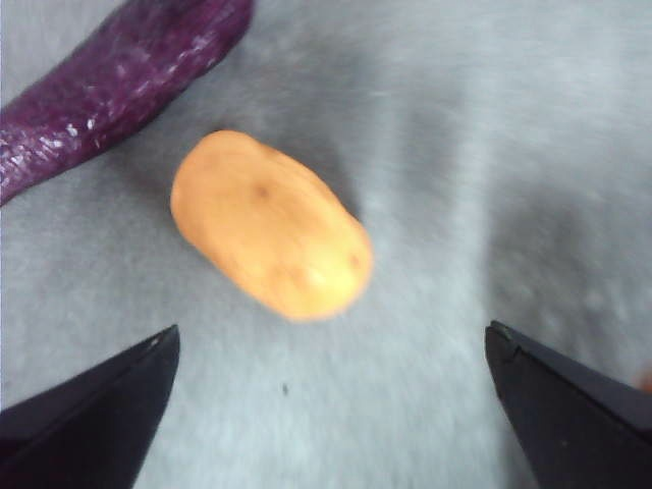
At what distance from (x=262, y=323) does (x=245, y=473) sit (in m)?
0.072

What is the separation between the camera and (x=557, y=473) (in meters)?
0.100

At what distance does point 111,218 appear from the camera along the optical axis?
217 mm

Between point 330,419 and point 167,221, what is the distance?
129mm

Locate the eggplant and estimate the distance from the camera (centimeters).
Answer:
(113,88), 19.5 centimeters

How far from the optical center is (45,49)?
0.708ft

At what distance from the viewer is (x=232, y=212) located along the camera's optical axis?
0.183 metres

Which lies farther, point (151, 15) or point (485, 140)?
point (485, 140)

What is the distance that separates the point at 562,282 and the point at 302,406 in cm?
17.5

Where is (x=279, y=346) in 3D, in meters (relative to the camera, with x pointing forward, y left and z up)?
(0.235, 0.027, -0.052)

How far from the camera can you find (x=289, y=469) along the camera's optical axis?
0.232m

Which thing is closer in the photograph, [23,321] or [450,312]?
[23,321]

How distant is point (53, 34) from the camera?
217mm

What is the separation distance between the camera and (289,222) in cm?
18.5

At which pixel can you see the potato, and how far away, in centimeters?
(270, 223), 18.3 centimeters

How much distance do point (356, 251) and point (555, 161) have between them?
0.547 ft

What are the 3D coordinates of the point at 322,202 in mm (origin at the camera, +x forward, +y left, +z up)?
(195, 5, 18)

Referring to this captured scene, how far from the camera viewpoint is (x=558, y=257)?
286 mm

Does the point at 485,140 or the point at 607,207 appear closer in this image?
the point at 485,140
